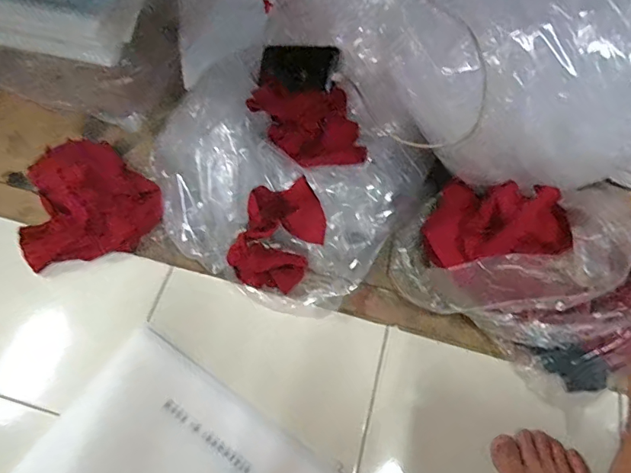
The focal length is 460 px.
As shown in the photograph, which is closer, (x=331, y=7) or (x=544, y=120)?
(x=544, y=120)

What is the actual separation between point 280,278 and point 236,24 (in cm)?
47.1

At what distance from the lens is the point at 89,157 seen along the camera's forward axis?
62.6cm

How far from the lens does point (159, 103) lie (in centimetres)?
71.3

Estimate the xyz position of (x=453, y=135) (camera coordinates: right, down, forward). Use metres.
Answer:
(0.155, -0.114, 0.515)

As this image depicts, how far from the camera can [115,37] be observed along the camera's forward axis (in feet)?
2.477

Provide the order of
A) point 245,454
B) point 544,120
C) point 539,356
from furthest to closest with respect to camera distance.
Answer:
1. point 539,356
2. point 245,454
3. point 544,120

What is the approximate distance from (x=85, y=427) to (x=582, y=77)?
65.1cm

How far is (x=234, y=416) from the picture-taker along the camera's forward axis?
0.532 meters

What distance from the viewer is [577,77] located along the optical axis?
43.9 centimetres

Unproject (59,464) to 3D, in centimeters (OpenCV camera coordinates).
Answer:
(-29.1, 26.0, 52.1)

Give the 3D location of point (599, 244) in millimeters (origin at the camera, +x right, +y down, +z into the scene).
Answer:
(296, 8, 477)

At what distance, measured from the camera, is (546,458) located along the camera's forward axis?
1.708 ft

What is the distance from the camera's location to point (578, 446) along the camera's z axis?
0.554 m

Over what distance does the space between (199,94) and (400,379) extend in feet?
1.556

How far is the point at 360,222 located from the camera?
0.581m

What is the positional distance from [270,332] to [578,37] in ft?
1.503

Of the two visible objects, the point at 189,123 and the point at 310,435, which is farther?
the point at 189,123

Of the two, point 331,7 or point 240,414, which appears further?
point 331,7

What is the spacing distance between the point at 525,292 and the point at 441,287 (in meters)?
0.096

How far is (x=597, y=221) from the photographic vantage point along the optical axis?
0.479m

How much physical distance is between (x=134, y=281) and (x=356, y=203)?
31.0 centimetres

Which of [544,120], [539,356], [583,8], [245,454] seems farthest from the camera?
[539,356]
